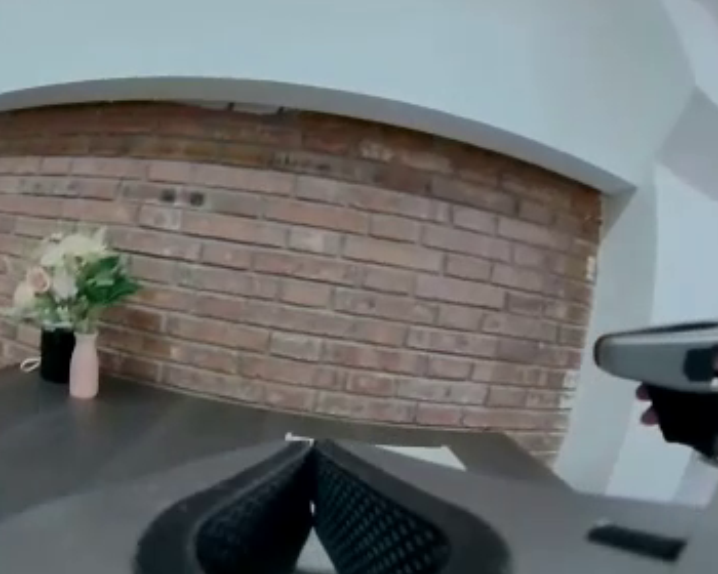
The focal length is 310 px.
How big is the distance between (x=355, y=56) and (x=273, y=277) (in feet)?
1.627

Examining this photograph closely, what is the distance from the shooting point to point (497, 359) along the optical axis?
74.7cm

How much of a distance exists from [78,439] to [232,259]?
458 millimetres

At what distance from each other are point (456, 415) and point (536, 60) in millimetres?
870

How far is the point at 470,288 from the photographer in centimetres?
73.1

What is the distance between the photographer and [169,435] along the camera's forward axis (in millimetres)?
438

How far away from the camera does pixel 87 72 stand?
446 millimetres

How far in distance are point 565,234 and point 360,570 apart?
0.922 m

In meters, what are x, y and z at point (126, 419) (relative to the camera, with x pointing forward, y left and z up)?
(0.435, 0.408, -0.243)

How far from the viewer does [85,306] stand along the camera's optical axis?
0.428 metres

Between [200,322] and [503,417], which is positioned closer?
[200,322]

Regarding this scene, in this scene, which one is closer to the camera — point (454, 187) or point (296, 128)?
point (296, 128)

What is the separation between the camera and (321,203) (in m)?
0.671

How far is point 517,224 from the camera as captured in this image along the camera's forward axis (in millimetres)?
751

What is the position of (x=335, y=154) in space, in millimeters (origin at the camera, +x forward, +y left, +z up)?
(674, 48, 302)

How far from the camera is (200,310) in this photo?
0.630 metres

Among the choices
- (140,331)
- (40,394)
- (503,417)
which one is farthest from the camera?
(503,417)

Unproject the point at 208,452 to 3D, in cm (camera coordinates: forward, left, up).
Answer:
(42.7, 23.5, -27.0)

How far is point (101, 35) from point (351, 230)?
770mm

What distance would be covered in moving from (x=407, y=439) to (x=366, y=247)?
0.433 meters

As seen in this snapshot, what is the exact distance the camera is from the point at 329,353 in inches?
26.71

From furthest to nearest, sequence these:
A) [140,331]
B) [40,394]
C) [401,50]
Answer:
[140,331] → [401,50] → [40,394]

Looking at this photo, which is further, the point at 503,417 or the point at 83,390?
the point at 503,417
